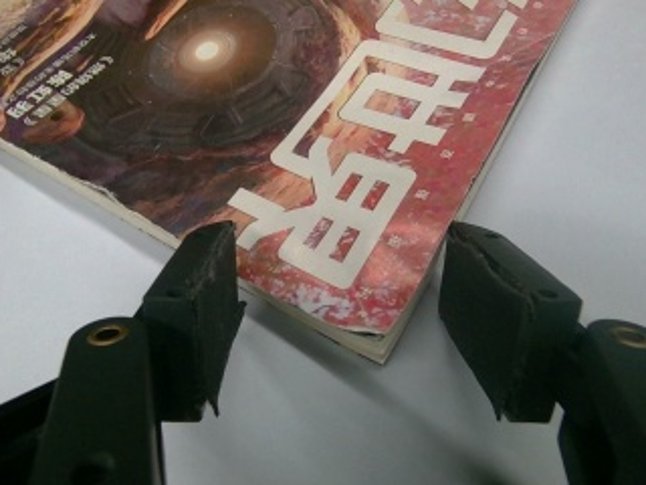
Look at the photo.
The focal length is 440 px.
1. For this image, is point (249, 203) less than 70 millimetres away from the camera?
no
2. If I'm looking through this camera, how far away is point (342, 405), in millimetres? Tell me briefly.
The distance between the lens and point (342, 405) is 108 millimetres.
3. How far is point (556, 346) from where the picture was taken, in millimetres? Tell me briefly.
The depth of point (556, 346) is 69 millimetres.
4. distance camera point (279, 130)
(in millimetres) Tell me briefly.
Point (279, 130) appears at a camera distance of 145 millimetres.
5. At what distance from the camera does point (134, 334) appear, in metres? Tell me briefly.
Point (134, 334) lies at roughly 0.061 metres from the camera.
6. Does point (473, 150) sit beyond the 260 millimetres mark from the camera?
no
